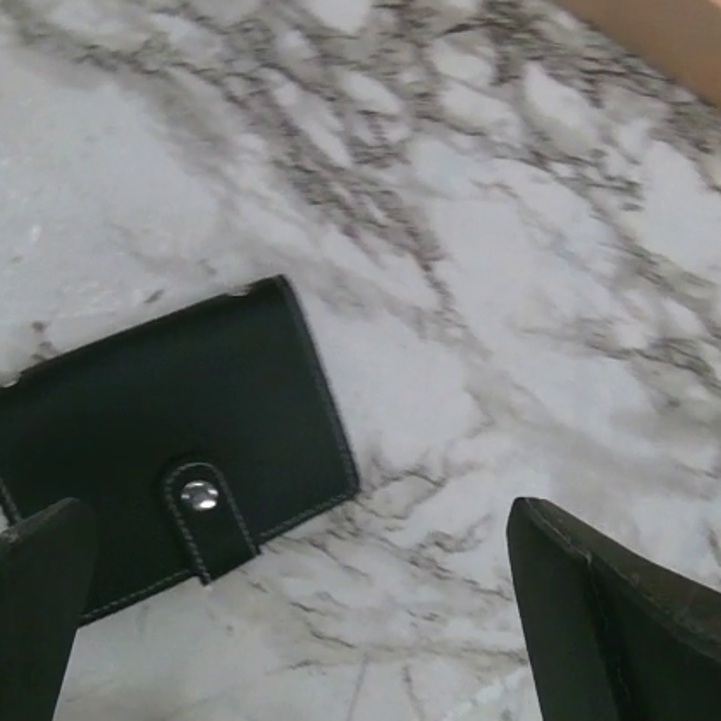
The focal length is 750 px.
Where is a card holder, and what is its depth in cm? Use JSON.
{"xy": [169, 425], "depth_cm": 22.4}
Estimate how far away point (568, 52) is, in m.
0.273
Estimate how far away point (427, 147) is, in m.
0.259
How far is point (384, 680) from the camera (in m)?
0.272
